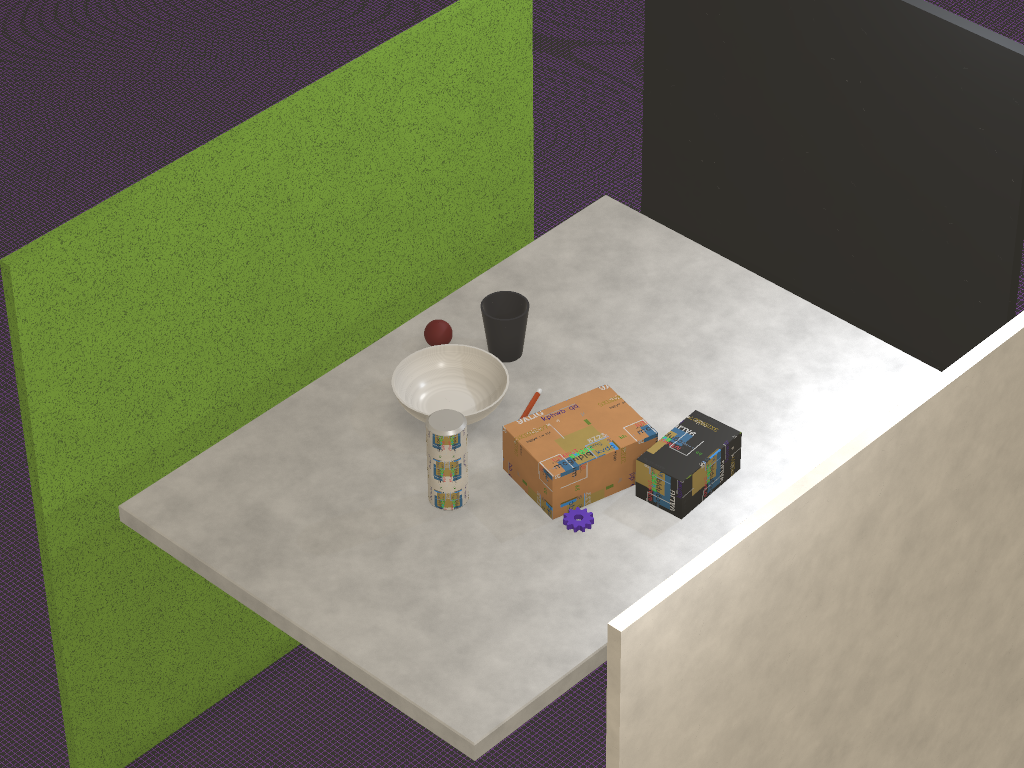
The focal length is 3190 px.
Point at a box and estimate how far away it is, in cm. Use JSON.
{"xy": [688, 464], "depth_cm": 411.3}
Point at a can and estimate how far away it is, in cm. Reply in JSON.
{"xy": [447, 459], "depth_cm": 408.5}
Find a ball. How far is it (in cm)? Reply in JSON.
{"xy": [438, 332], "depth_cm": 438.5}
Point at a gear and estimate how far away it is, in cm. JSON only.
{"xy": [580, 524], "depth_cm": 410.8}
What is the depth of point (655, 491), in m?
4.131
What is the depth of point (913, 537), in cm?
390.0
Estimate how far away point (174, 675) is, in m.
4.685
